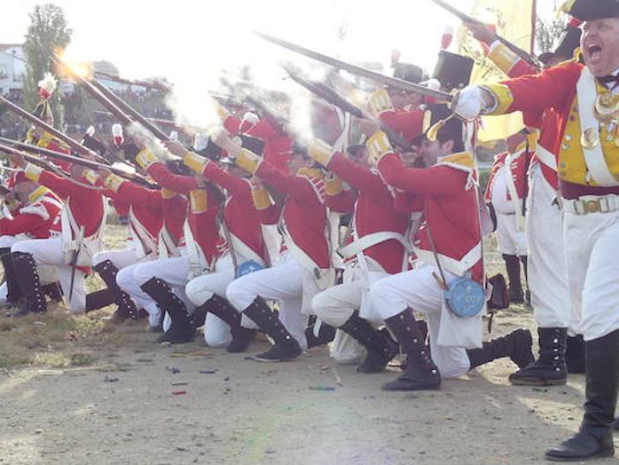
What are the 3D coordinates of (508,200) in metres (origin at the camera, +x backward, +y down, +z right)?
(-12.08, -0.33, 2.08)

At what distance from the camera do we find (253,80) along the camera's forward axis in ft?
30.2

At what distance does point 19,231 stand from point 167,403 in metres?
5.37

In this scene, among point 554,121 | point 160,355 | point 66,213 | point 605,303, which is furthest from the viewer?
point 66,213

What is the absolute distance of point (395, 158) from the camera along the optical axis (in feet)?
24.7

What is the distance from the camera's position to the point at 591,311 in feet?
18.9

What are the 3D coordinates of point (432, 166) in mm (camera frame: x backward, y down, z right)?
(-7720, -442, 821)

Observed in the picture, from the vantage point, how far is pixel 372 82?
844 centimetres

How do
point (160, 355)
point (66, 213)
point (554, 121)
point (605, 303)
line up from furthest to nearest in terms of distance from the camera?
1. point (66, 213)
2. point (160, 355)
3. point (554, 121)
4. point (605, 303)

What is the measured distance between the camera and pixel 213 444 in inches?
237

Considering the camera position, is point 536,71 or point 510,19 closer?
point 536,71

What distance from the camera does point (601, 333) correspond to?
5.74 metres

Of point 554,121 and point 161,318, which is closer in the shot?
point 554,121

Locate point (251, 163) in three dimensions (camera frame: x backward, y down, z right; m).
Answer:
(-8.78, -0.52, -0.44)

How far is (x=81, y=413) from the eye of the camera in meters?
6.85

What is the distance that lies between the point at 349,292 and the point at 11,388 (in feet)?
7.92

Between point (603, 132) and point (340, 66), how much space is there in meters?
1.92

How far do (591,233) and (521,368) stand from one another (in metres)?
2.26

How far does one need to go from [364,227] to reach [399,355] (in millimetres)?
1379

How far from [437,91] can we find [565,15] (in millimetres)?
880

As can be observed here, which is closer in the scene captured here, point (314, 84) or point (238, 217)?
point (314, 84)

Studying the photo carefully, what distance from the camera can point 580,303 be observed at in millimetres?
6245

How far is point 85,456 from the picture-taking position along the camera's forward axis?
579 cm
